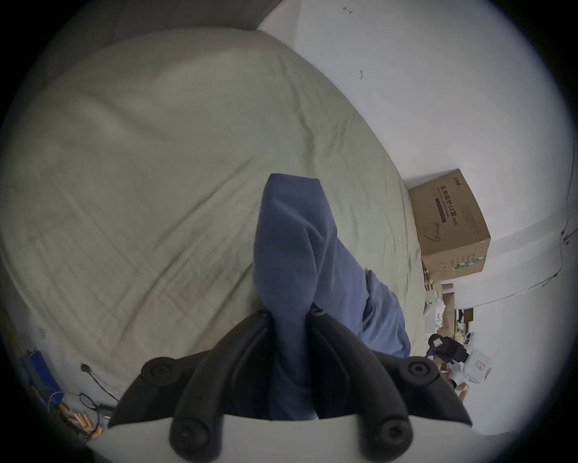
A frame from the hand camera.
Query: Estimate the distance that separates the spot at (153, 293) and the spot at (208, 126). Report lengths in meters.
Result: 0.184 meters.
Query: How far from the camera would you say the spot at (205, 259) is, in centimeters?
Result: 12.9 centimeters.
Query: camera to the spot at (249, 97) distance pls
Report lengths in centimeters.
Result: 22.3 centimeters.
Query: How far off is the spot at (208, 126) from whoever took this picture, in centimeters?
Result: 16.3 centimeters.
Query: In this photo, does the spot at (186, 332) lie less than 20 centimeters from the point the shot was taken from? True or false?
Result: True.
